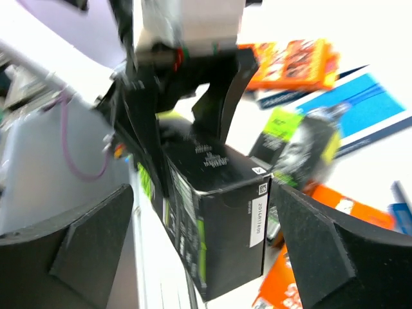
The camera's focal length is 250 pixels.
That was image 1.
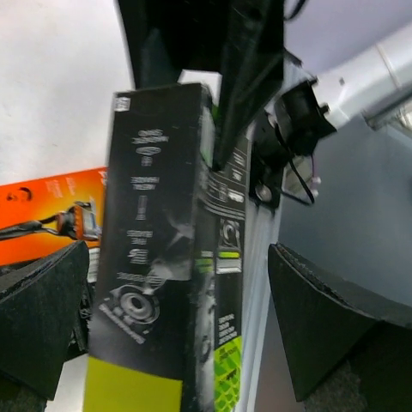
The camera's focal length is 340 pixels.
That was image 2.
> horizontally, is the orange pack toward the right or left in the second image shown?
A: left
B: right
A
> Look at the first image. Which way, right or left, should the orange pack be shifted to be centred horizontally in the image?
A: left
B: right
A
